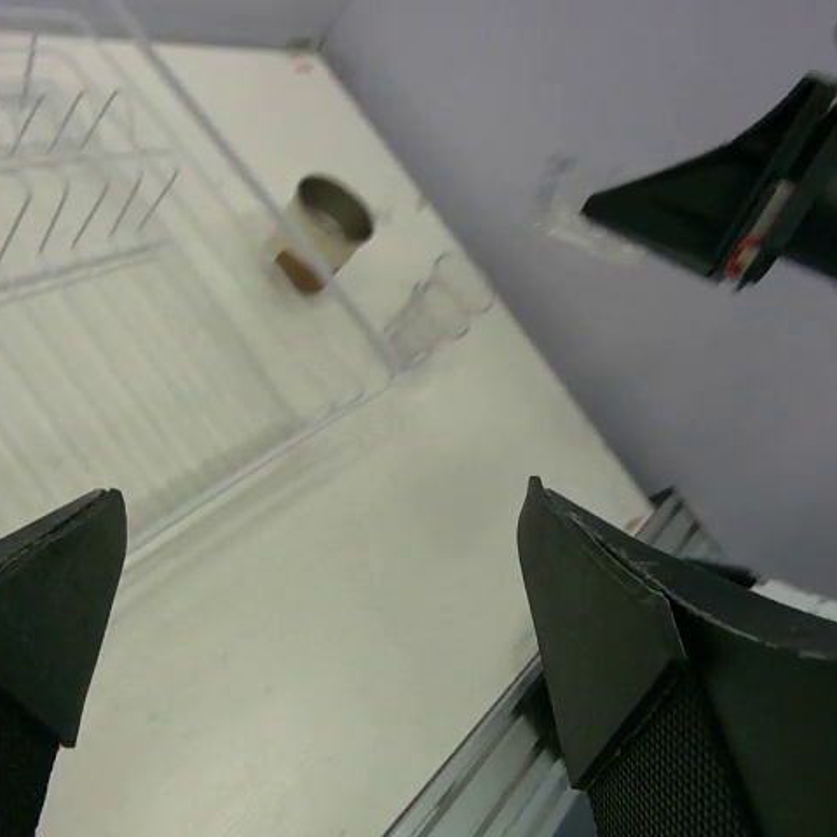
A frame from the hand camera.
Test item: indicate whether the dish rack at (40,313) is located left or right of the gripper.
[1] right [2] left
[2]
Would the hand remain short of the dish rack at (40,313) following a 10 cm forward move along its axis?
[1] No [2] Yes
[2]
